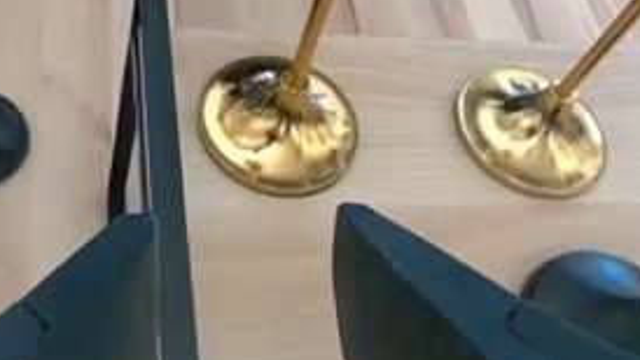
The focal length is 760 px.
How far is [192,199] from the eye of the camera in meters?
0.28

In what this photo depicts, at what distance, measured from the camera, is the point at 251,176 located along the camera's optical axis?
11.64 inches

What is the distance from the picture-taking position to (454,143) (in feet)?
1.10

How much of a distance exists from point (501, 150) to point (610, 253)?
57 mm

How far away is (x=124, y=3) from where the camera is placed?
51.4cm

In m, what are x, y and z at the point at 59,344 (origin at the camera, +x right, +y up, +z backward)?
(-0.022, -0.014, -0.062)

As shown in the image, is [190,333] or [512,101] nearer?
[190,333]

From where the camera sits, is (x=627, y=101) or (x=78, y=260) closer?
(x=78, y=260)

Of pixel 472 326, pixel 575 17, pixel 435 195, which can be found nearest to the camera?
pixel 472 326

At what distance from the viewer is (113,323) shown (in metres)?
0.07

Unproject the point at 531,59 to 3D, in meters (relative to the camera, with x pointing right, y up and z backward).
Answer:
(0.098, 0.058, -0.376)

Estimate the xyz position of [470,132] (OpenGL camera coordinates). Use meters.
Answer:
(0.062, 0.021, -0.337)

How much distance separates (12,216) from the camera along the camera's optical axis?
41.2cm

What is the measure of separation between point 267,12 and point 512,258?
0.30 metres

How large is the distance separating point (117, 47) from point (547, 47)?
268 millimetres

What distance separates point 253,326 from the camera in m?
0.27

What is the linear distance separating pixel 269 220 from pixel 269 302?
3.3cm

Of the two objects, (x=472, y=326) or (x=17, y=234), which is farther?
(x=17, y=234)

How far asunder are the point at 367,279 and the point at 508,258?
229 mm

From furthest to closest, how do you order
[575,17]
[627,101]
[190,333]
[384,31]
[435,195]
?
[575,17], [384,31], [627,101], [435,195], [190,333]

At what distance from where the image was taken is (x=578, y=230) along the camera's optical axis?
330 millimetres

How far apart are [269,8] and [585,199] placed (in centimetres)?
28.7

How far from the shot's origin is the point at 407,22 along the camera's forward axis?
1.899ft
